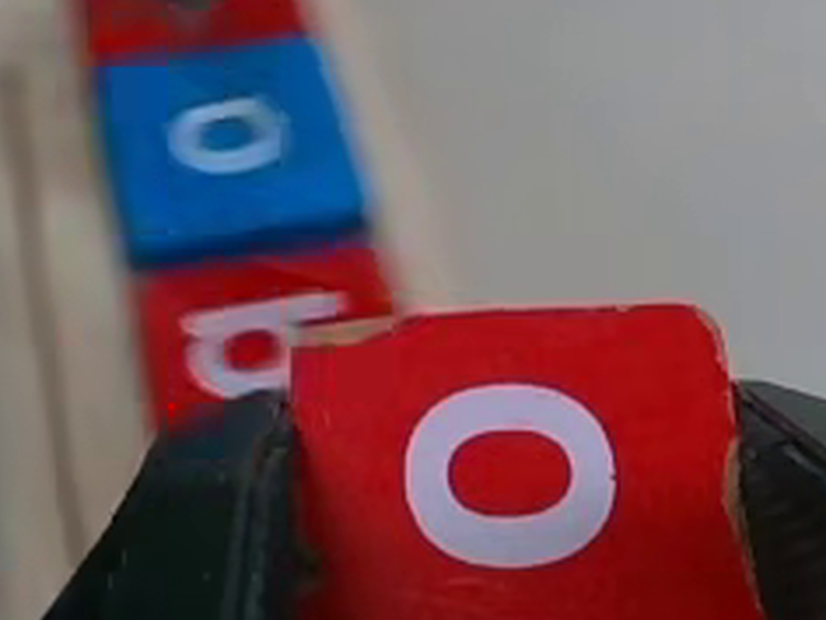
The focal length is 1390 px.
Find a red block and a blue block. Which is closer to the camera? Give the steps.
Red block: pixel (537, 597), depth ≈ 8.8 cm
Blue block: pixel (225, 134), depth ≈ 18.4 cm
Depths: 8.8 < 18.4
Closer: red block
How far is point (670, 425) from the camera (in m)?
0.09
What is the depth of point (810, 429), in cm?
8.7
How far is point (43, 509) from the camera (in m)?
0.16
